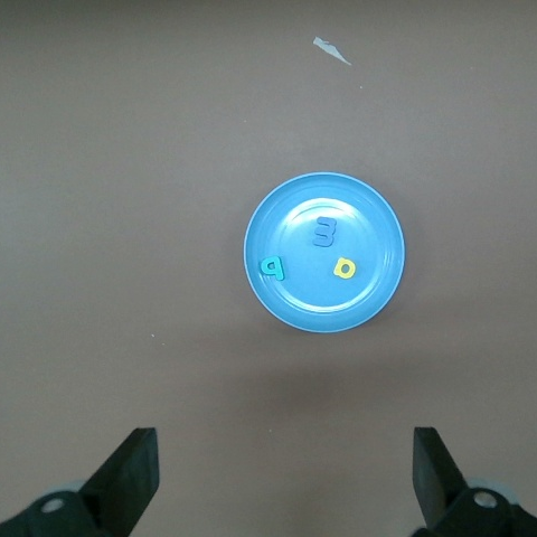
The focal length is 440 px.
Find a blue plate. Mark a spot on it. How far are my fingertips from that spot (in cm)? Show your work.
Where the fingertips would meet: at (287, 437), depth: about 16.4 cm
Blue plate: at (311, 302), depth: about 55.6 cm
Forward = object depth - fingertip depth = 55.6 - 16.4 = 39.2 cm
Right of the fingertips: about 0.6 cm
Down from the fingertips: about -2.5 cm
Distance = sqrt(forward^2 + right^2 + down^2) = sqrt(39.2^2 + 0.6^2 + (-2.5)^2) = 39.3 cm
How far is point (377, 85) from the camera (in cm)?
53.4
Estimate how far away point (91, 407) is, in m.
0.588
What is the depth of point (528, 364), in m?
0.568
